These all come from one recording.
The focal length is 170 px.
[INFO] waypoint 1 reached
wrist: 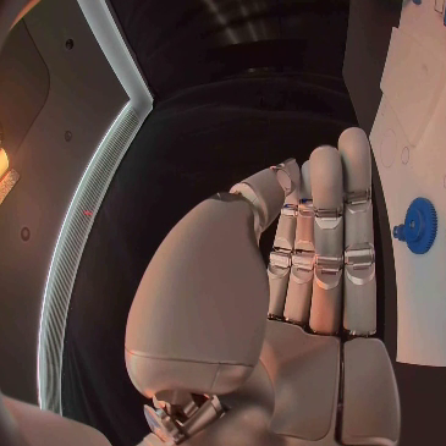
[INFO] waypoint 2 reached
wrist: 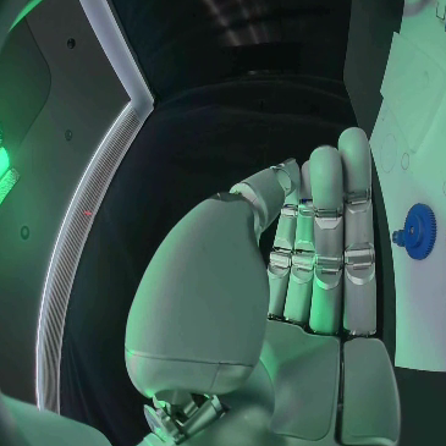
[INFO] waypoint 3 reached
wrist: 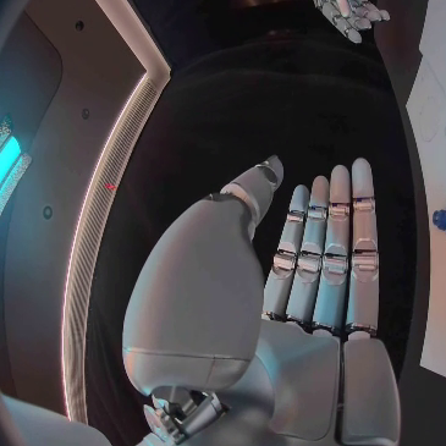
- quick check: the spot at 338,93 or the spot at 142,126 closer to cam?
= spot at 338,93
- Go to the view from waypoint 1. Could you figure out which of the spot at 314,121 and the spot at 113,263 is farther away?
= spot at 113,263
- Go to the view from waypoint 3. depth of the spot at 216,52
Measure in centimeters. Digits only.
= 103.9
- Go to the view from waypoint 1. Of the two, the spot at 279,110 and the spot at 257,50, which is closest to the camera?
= spot at 279,110
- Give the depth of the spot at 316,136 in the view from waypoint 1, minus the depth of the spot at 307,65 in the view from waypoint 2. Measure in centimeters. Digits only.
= -31.7
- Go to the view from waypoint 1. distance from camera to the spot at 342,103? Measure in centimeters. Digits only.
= 59.8
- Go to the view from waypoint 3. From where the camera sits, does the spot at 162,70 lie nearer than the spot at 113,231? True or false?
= false
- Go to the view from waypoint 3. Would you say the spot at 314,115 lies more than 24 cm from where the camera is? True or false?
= true
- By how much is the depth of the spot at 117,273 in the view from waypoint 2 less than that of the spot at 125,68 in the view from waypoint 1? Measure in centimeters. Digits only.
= 50.8
